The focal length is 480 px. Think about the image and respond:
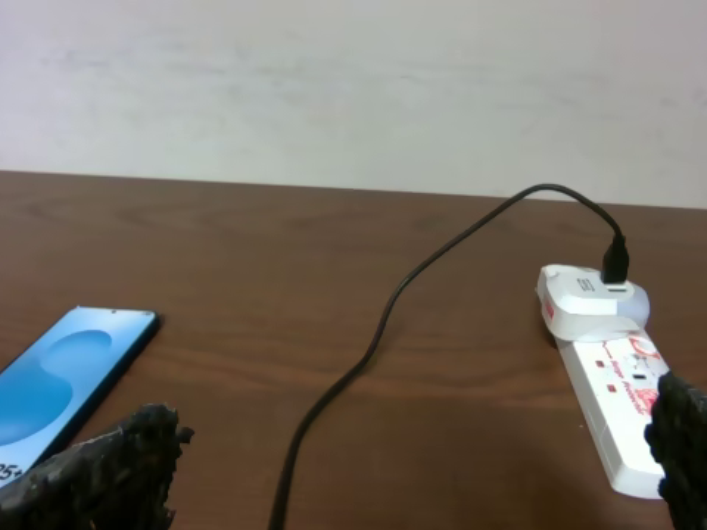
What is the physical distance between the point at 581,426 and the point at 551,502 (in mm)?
62

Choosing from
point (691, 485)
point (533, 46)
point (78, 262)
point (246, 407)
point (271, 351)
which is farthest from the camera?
point (533, 46)

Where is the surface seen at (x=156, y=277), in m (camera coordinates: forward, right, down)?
(0.439, -0.173, 0.011)

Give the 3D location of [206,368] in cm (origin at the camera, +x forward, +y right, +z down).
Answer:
(34.1, -10.0, 7.2)

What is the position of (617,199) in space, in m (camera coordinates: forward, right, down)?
(0.572, 0.333, -0.083)

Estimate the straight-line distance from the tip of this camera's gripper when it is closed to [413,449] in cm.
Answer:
20.2

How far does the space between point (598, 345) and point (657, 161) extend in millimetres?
352

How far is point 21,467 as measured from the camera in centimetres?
27.1

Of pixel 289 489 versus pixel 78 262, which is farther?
pixel 78 262

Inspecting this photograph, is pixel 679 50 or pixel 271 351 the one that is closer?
pixel 271 351

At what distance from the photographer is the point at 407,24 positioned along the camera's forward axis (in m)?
0.51

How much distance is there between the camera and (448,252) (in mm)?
476

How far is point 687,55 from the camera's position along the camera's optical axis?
18.98 inches

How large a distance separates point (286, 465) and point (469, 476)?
4.06 inches

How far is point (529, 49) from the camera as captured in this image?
504 mm

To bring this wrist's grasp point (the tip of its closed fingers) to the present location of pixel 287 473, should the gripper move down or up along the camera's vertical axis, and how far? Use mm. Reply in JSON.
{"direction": "down", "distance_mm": 82}

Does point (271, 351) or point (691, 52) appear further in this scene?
point (691, 52)

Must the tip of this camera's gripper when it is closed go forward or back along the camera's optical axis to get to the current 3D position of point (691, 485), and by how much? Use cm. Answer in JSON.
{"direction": "back", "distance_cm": 1.7}

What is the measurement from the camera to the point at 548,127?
0.54 meters

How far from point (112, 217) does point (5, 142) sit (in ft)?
0.85

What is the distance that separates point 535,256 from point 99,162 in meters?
0.56

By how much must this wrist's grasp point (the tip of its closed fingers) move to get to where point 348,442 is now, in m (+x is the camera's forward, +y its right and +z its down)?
(0.191, -0.011, 0.071)

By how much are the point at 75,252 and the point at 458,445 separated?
0.40m

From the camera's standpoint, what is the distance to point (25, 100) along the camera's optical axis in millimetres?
631

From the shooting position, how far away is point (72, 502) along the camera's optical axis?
7.1 centimetres

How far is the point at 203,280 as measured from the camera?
0.43m

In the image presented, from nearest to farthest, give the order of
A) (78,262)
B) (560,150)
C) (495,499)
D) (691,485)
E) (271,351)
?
1. (691,485)
2. (495,499)
3. (271,351)
4. (78,262)
5. (560,150)
